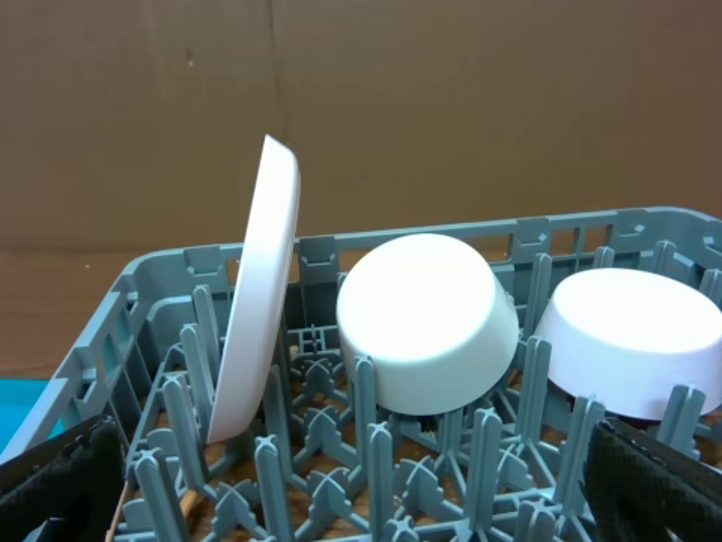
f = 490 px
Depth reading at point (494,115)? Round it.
56 cm

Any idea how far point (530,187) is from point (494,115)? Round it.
10 cm

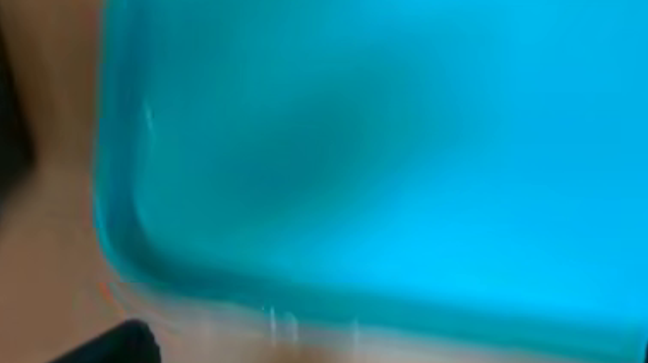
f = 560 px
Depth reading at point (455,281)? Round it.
30 cm

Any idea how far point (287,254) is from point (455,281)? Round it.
9 cm

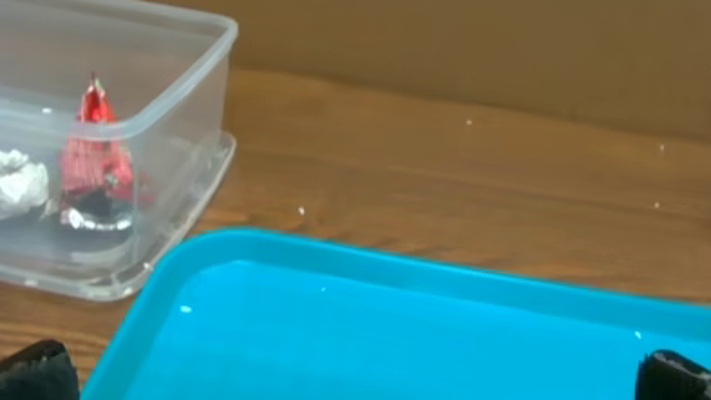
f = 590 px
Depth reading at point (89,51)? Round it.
43 cm

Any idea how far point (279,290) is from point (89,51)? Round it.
24 cm

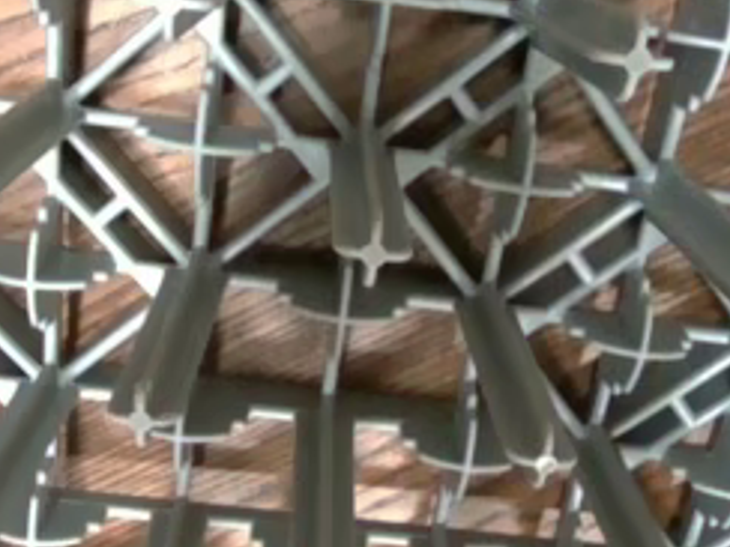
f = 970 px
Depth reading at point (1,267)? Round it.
24 cm

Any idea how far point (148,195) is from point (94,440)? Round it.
8 cm

